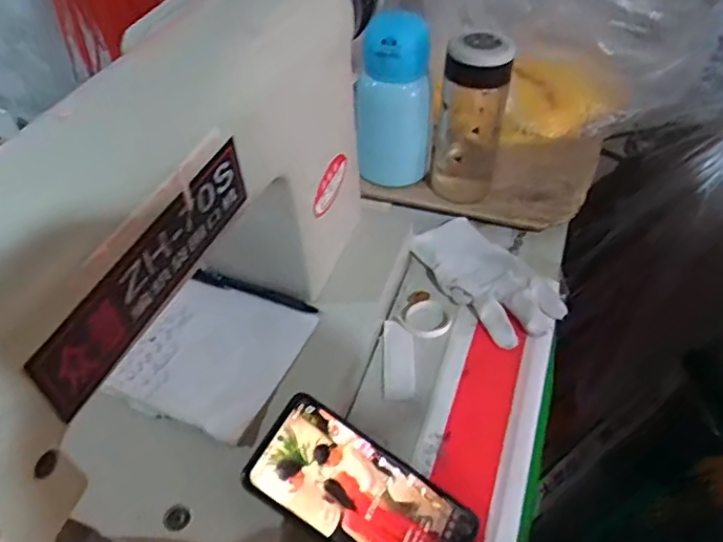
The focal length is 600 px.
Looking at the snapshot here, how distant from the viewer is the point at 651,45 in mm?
807

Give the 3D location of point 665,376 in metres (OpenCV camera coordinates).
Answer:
(0.476, 0.166, 0.929)

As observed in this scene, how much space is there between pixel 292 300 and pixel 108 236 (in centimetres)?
26.8

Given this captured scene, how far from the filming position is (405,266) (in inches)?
24.33

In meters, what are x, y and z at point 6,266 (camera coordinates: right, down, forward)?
(-0.130, -0.002, 0.222)

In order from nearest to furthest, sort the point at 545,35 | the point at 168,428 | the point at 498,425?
the point at 168,428 → the point at 498,425 → the point at 545,35

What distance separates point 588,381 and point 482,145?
65.0 centimetres

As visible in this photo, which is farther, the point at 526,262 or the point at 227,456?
the point at 526,262

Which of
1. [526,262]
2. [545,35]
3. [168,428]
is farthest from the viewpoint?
[545,35]

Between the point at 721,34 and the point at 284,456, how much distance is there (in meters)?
0.861

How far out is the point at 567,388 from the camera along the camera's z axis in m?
1.162

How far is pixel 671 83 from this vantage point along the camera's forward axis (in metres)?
0.846

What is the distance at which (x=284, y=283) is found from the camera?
52.1 centimetres

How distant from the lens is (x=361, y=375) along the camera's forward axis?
0.524m

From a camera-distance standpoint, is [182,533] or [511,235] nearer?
[182,533]

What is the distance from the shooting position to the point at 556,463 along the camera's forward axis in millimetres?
1143

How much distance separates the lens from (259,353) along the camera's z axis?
1.604ft

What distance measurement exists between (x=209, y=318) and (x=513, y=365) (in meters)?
0.273

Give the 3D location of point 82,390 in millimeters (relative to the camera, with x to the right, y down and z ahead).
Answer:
(-123, 53, 266)

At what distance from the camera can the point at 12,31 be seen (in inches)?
50.65

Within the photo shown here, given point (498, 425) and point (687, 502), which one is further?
point (687, 502)

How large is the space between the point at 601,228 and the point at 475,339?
568mm

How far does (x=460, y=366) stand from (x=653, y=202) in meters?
0.537
